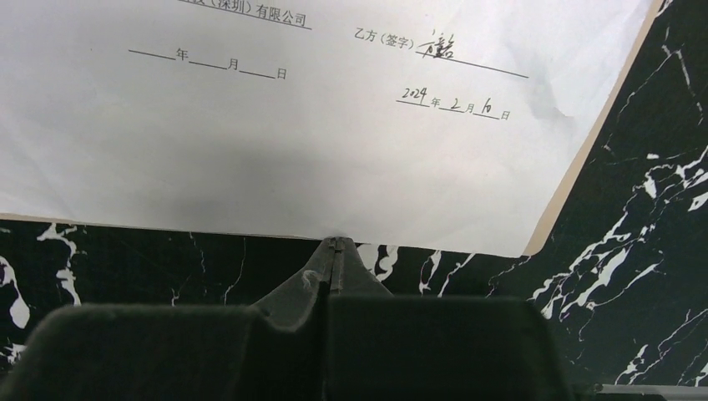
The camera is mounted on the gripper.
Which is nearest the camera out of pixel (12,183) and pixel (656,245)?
Pixel (12,183), I think.

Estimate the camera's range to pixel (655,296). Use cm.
The camera is 20.4 centimetres from pixel (655,296).

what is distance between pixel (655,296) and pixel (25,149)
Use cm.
I get 30.0 centimetres.

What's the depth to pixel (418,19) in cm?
11.7 centimetres from the camera.

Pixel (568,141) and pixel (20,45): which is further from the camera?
That would be pixel (568,141).

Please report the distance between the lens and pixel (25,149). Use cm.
Maybe 11.5 centimetres.

